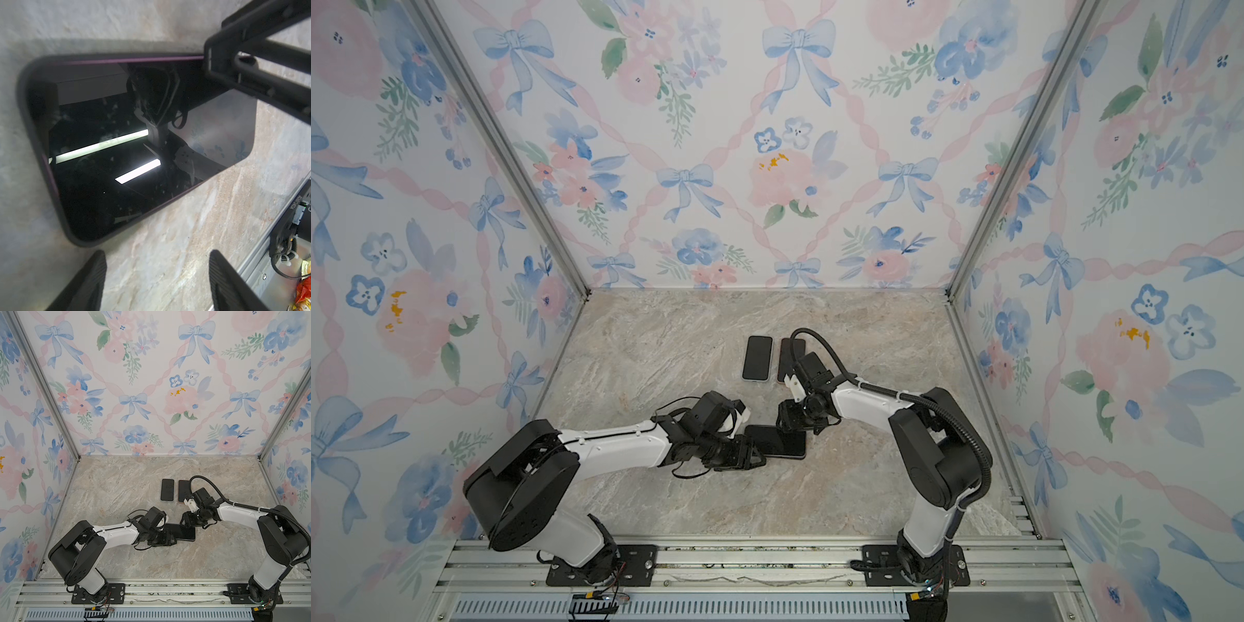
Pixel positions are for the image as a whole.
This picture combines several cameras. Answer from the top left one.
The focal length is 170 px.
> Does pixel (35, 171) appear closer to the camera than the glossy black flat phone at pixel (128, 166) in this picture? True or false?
true
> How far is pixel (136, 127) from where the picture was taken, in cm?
9.2 centimetres
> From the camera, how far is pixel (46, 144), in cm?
6.8 centimetres
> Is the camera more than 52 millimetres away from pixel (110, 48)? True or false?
true
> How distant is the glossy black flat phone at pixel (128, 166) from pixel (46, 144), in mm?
38 millimetres
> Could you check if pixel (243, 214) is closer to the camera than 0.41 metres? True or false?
true
